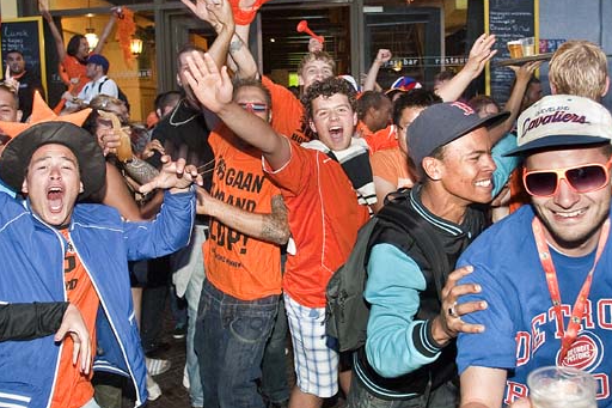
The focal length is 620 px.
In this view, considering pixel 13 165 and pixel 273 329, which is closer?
pixel 13 165

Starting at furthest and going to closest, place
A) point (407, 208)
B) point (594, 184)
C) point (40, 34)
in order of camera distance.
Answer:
point (40, 34) → point (407, 208) → point (594, 184)

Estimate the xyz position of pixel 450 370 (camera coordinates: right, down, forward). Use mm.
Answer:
(644, 741, 2830)

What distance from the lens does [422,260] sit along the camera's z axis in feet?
7.87

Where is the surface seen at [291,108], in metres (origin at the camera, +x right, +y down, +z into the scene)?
(-0.11, -0.72, 4.60)

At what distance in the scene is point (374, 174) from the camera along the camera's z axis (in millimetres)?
4004

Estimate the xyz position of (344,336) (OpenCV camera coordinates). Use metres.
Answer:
(0.16, 0.55, 2.62)

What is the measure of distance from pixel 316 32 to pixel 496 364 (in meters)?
8.48

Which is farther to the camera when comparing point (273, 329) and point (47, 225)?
point (273, 329)

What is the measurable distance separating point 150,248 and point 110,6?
301 inches

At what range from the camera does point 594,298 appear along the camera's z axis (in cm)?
212

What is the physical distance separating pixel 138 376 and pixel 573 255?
6.22ft

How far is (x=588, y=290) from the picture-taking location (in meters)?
2.10

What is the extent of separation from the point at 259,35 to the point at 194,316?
5.96 meters

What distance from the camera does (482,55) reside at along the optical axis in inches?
169

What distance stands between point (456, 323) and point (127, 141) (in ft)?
9.57

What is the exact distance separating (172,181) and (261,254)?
94cm

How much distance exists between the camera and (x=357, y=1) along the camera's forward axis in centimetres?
900

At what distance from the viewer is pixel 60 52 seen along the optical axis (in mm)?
9224

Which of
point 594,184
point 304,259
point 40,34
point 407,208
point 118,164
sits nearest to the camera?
point 594,184

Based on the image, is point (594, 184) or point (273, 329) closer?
point (594, 184)

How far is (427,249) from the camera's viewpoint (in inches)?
93.7

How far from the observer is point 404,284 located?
228 cm
